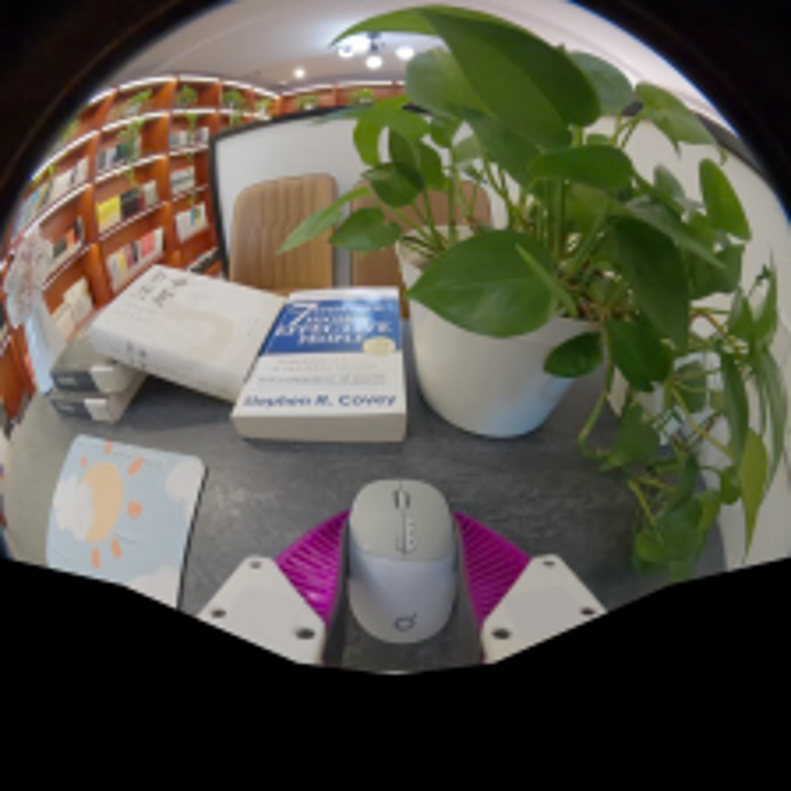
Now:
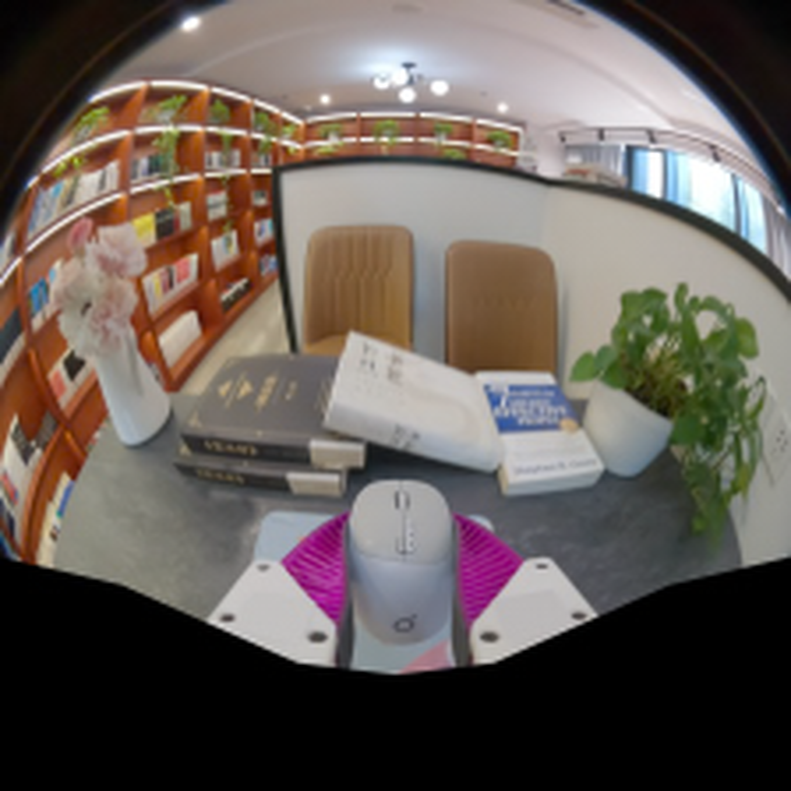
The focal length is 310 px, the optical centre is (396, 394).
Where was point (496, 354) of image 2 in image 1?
hidden
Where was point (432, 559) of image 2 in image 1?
moved
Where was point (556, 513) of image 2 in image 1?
[307, 475]
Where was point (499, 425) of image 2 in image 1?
[270, 345]
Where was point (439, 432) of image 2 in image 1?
[164, 348]
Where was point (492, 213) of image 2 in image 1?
hidden
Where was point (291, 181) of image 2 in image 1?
[226, 147]
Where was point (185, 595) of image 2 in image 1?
[36, 502]
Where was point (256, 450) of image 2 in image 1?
[74, 380]
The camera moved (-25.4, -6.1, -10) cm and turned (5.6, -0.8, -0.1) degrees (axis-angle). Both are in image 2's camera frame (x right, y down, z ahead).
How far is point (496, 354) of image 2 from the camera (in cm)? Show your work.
In image 1: hidden, so can't triangulate
Depth ≈ 94.8 cm
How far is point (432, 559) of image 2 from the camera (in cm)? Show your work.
In image 1: it moved, so can't triangulate
Depth ≈ 11.2 cm
